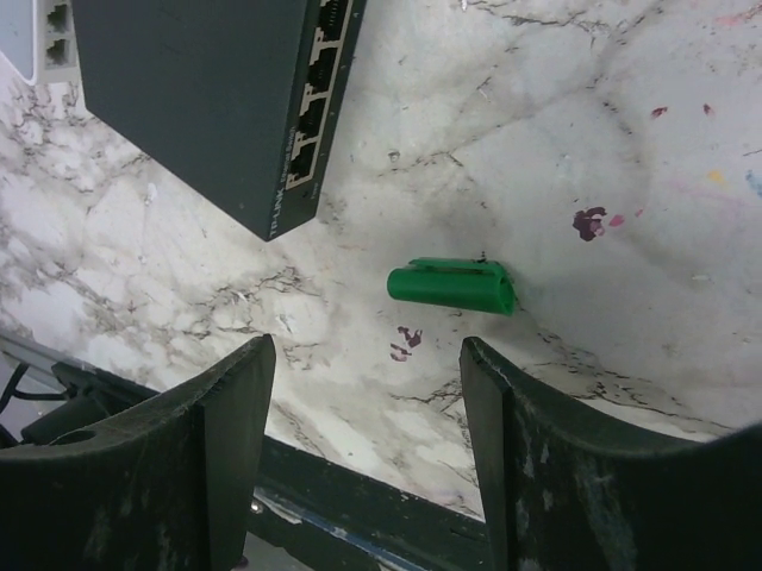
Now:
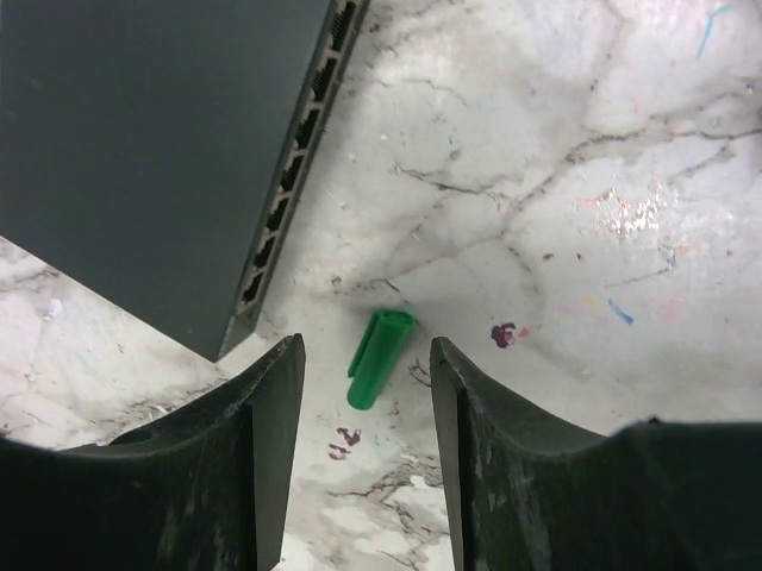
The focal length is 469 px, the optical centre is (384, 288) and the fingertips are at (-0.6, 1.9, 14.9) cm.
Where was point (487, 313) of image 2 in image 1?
[570, 194]
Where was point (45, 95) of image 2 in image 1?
out of view
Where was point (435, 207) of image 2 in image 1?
[508, 50]
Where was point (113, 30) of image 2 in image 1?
out of view
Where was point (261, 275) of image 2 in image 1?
[312, 146]
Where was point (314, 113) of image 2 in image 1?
out of view
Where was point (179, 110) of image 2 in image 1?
out of view
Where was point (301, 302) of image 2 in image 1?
[360, 182]
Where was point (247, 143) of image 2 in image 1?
out of view
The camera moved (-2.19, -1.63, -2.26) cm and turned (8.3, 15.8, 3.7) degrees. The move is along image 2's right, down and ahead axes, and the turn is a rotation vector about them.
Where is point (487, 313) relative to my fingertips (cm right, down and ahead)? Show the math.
In image 1: (570, 194)
Lens distortion: small
Without the rotation = (570, 194) rotated by (-8.3, -15.8, -3.7) degrees = (426, 260)
Disparity in x = 426 − 487 = -61 px
Pixels from centre = 426 − 384 = 42 px
Depth = (focal length × move right − pixels from centre × move ahead) ÷ disparity = (469 × (-2.19) − 42 × (-2.26)) ÷ (-61) = (-1027.11 − (-94.92)) ÷ (-61) = -932.19 ÷ (-61) = 15.3 cm
Right of the camera = (x − centre x) × depth ÷ focal length = (487 − 384) × 15.3 ÷ 469 = 3.4 cm
Down from the camera = (y − centre y) × depth ÷ focal length = (313 − 288) × 15.3 ÷ 469 = 0.8 cm
From the fingertips = (right, down, depth) − fingertips = (3.4, 0.8, 15.3) − (-0.6, 1.9, 14.9) = (4.0, -1.1, 0.4) cm
Would the fingertips close on that exact spot? maybe
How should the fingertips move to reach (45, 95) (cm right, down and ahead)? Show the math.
In image 1: out of view, so can't triangulate
Depth by eye ≈ 14.5 cm
Right of the camera ≈ -10.7 cm
Down from the camera ≈ -6.1 cm
From the fingertips = (right, down, depth) − fingertips = (-10.7, -6.1, 14.5) − (-0.6, 1.9, 14.9) = (-10.1, -8.0, -0.4) cm
Would the fingertips close on that exact spot? no
